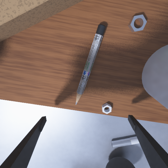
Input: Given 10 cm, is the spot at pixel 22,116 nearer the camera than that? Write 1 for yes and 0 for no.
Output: 0
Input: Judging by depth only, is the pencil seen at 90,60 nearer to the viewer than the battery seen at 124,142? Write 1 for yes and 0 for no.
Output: 1
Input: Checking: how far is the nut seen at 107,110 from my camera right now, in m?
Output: 0.176 m
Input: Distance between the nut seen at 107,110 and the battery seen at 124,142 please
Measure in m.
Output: 0.063 m
